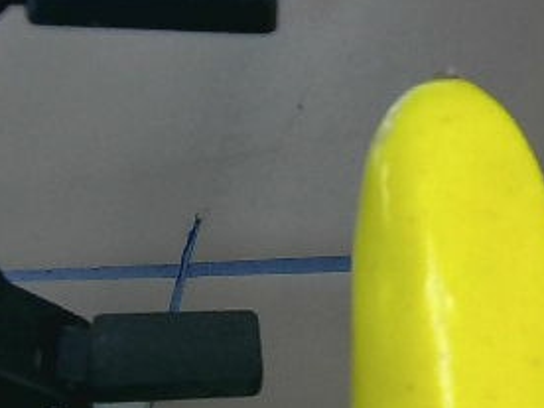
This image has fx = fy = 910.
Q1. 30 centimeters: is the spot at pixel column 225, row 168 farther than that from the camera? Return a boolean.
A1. true

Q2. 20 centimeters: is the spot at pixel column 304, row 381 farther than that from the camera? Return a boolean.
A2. true

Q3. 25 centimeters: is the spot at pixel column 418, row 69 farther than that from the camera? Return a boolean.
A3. true

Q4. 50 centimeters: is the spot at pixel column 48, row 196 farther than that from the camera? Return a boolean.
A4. true

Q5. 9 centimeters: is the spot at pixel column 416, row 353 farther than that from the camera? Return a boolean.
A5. true

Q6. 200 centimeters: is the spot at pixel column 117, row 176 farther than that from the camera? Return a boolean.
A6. false

